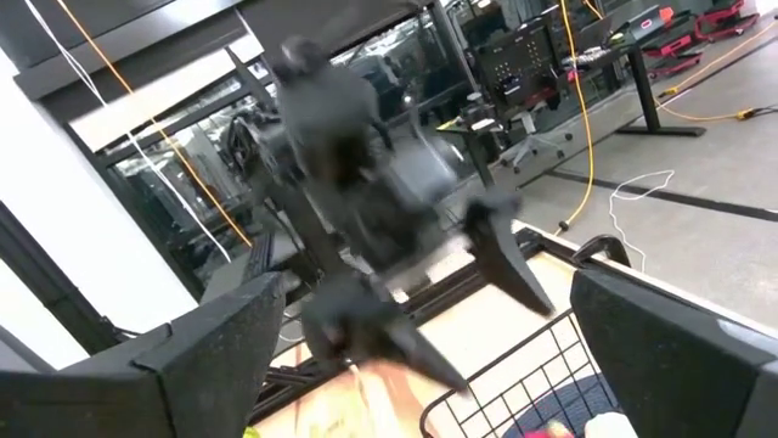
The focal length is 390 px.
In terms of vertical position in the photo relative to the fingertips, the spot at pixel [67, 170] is further up.
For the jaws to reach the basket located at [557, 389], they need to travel 7.2 inches right, 11.9 inches down and 10.8 inches forward.
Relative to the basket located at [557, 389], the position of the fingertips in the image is higher.
